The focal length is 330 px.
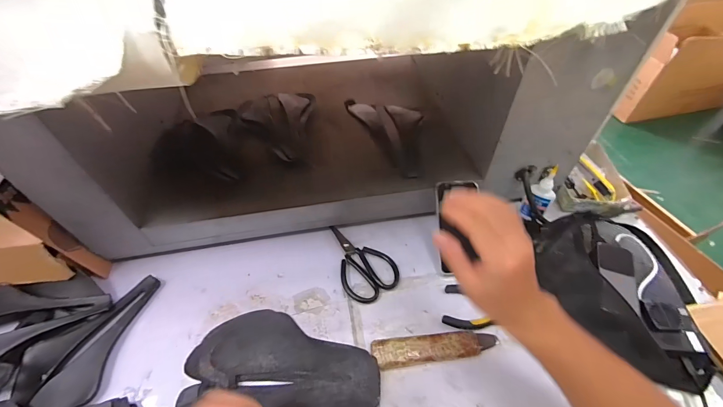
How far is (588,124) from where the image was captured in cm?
55.5

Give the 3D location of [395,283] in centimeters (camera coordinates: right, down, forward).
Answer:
(6.0, 14.0, 58.2)

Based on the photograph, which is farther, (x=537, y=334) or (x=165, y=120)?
(x=165, y=120)

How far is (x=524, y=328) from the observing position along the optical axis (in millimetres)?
350

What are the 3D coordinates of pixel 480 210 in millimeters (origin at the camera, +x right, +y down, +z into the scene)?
(124, 7, 347)

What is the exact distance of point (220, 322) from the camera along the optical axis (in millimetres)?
539

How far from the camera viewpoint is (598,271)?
52.7 centimetres

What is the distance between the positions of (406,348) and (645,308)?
1.186 ft

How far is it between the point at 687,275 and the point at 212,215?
81.4 centimetres

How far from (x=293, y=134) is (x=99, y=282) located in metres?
0.437

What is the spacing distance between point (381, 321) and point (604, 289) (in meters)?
0.347

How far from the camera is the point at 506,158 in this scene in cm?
57.7

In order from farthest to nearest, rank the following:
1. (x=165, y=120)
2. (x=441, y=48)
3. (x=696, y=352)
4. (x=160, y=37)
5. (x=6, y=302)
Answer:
(x=165, y=120)
(x=6, y=302)
(x=696, y=352)
(x=441, y=48)
(x=160, y=37)

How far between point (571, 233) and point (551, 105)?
209 mm

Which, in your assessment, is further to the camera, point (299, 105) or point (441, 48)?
point (299, 105)

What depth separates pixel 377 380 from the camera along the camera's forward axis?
1.563ft

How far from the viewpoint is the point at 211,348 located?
50.8 centimetres

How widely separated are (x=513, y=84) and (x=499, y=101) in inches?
1.64

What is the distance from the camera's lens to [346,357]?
0.501 meters

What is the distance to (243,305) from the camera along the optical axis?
1.851 feet

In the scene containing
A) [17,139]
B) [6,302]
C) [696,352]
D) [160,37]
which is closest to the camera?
[160,37]

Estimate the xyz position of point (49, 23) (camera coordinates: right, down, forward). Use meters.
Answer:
(-0.293, -0.169, 0.312)

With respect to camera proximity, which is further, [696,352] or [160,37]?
[696,352]
